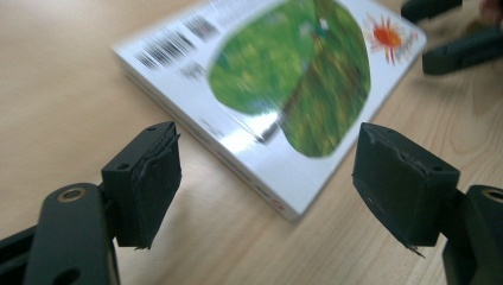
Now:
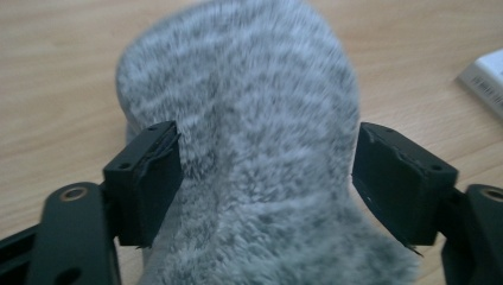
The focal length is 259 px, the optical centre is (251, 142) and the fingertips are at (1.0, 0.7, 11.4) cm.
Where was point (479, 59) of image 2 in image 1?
[115, 49]
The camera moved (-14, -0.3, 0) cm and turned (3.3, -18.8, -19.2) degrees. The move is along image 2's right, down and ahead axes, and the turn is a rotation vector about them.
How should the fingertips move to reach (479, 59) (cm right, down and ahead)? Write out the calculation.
Same point in image 1: (115, 49)
Lens distortion: small
Without the rotation = (115, 49) rotated by (-3.3, 18.8, 19.2) degrees = (241, 51)
Disparity in x = 241 - 479 = -238 px
Pixels from centre = 241 - 251 = -10 px
Depth = (focal length · move right - pixels from centre · move ahead) / disparity = (259 · (-14) - (-10) · 0) / (-238) = (-3626 - 0) / (-238) = -3626 / (-238) = 15.2 cm
Right of the camera ≈ 13.6 cm
Down from the camera ≈ -4.9 cm
From the fingertips = (right, down, depth) - fingertips = (13.6, -4.9, 15.2) - (1.0, 0.7, 11.4) = (12.6, -5.6, 3.8) cm
Between the fingers? no
